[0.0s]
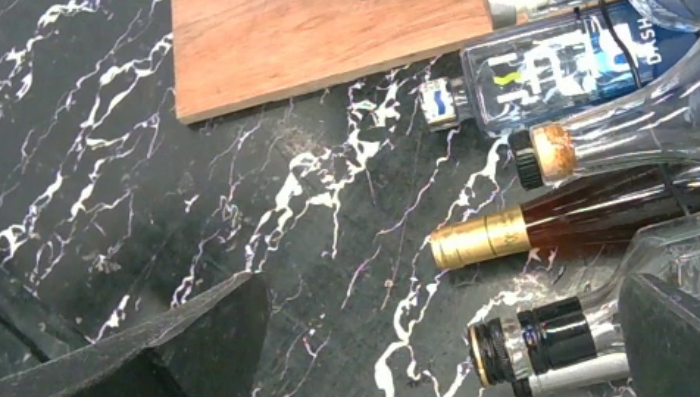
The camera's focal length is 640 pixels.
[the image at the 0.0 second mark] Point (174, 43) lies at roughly 58.5 cm from the camera.
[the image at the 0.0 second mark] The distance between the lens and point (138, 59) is 60.9 cm.
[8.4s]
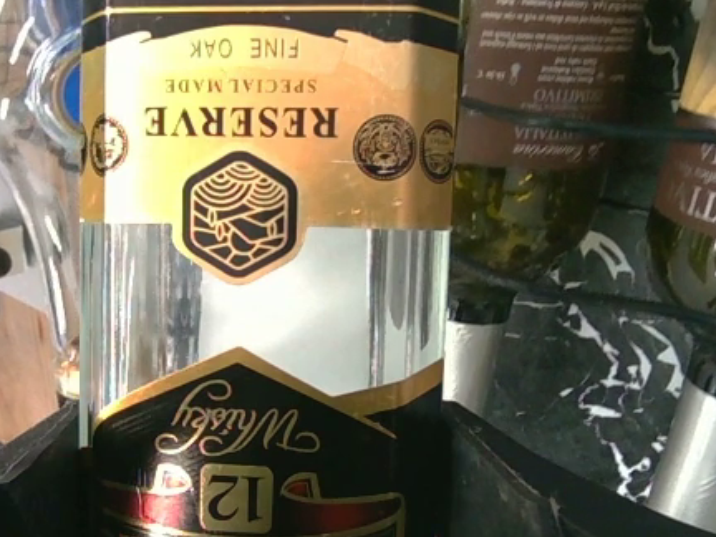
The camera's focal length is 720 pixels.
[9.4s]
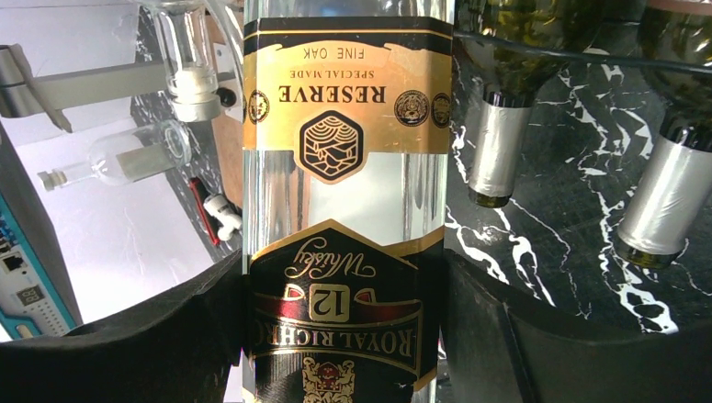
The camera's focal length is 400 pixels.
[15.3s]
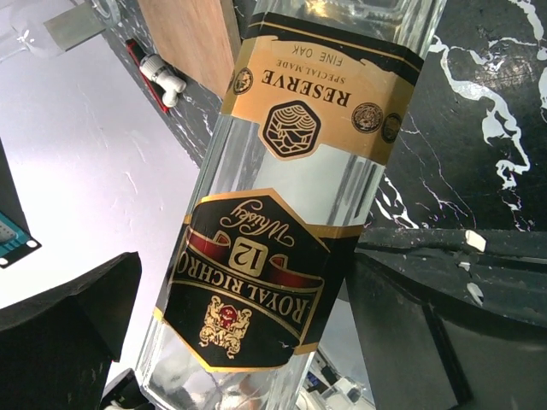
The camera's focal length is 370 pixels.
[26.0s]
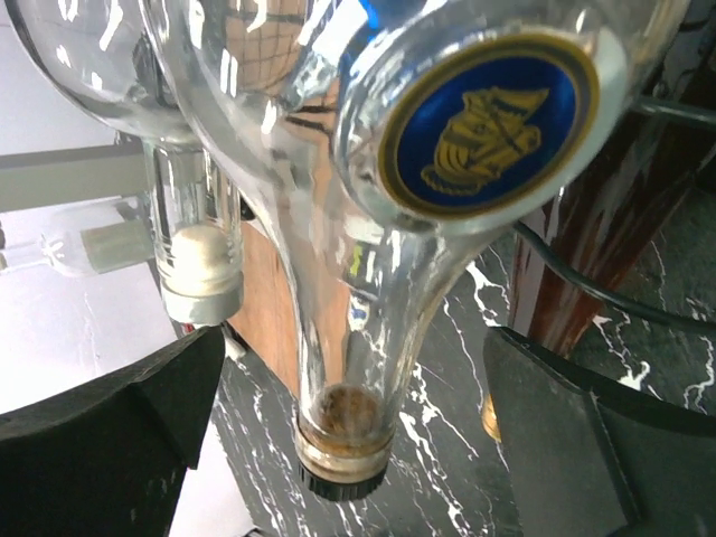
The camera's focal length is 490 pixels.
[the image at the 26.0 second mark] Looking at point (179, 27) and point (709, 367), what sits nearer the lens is point (179, 27).
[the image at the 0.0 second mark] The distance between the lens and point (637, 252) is 26.2 cm.
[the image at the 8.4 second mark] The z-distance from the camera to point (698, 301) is 21.5 cm.
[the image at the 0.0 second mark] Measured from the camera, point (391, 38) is 51.4 cm away.
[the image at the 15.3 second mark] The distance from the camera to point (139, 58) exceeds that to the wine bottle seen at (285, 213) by 55.1 cm.
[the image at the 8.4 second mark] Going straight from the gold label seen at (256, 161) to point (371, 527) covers 6.0 cm.
